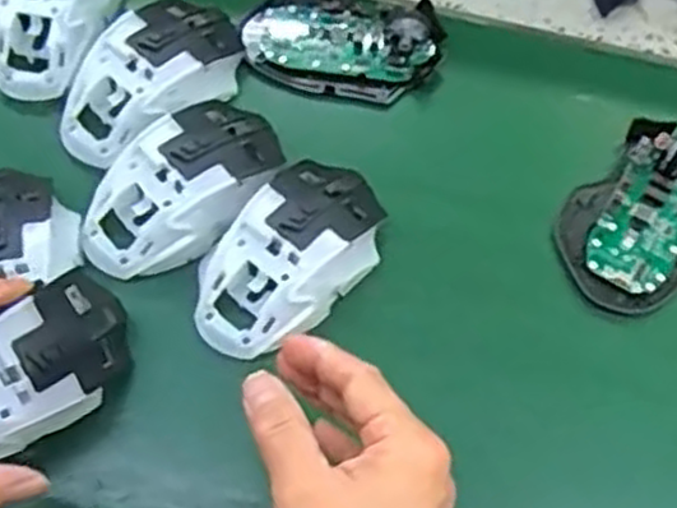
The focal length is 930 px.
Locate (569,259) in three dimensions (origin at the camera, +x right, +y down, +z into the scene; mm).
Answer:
(123, 3, 497)

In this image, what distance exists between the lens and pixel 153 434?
1.534 ft

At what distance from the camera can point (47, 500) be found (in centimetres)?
43.7

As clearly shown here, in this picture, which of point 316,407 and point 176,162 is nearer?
point 316,407

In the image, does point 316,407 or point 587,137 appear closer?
point 316,407

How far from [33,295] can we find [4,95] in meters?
0.162

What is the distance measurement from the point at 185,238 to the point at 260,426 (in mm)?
158

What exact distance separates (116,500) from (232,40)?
0.855ft

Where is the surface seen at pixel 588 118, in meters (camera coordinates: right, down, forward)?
(0.142, -0.077, 0.533)

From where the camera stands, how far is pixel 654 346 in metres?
0.488

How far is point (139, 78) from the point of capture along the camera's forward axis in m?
0.500

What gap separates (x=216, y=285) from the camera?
0.460 m

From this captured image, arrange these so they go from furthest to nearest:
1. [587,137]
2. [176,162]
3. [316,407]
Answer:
[587,137]
[176,162]
[316,407]

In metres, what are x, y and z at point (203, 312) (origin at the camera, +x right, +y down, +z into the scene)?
(-0.067, 0.029, 0.465)

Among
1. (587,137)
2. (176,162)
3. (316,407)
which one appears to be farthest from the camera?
(587,137)

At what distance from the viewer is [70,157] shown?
0.501 meters

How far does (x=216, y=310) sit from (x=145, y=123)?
0.109 m

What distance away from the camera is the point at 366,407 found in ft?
1.134

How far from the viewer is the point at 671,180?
0.512 m

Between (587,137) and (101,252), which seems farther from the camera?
(587,137)

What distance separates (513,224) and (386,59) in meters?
0.122

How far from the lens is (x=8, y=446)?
40.1cm
